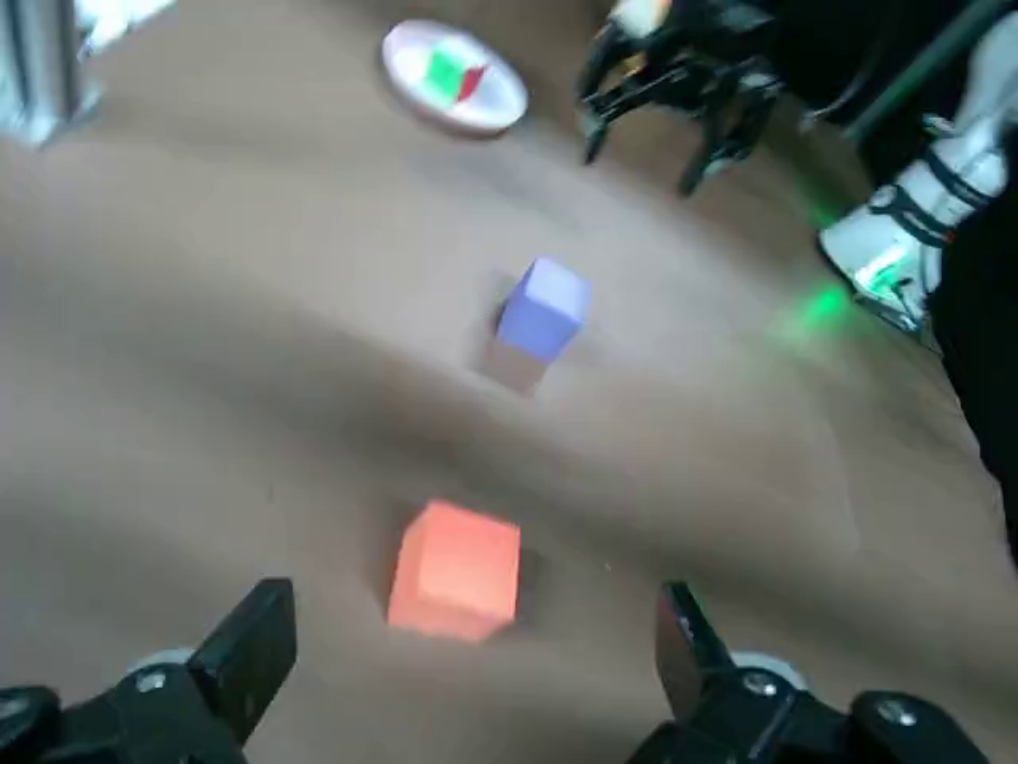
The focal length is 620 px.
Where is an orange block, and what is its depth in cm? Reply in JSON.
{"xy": [457, 572], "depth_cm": 36.7}
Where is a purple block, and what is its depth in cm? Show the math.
Pixel: (546, 309)
Edge pixels: (526, 350), (567, 269)
Size in pixels = sqrt((567 - 526)^2 + (350 - 269)^2) = 91 px
Real size: about 8.3 cm
Distance = focal length * real size / size in pixels = 620 * 8.3 / 91 = 56.5 cm
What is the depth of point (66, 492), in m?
0.350
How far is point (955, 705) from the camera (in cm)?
59.3
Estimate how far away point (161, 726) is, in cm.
8.3
